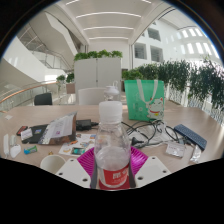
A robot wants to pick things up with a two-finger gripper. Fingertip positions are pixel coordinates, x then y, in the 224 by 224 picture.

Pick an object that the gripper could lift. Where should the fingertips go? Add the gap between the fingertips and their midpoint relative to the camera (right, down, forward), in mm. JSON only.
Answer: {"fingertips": [[129, 138], [144, 145]], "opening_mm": 72, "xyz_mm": [97, 122, 325]}

